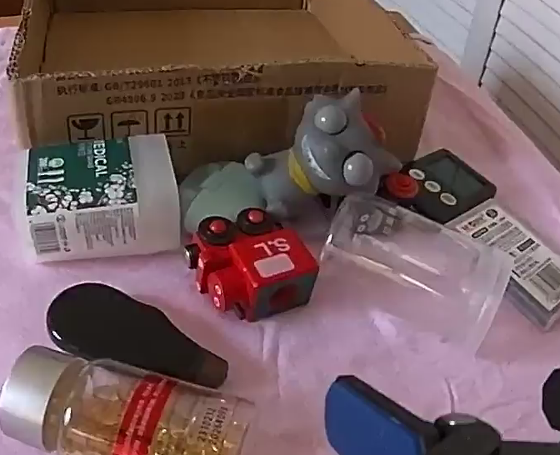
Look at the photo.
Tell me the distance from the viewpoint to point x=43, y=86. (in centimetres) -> 30.0 cm.
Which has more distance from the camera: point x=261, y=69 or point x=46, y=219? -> Point x=261, y=69.
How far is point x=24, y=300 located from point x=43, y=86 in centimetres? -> 11.2 cm.
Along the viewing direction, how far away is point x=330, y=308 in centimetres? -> 31.4 cm.
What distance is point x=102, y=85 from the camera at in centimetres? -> 31.1 cm.
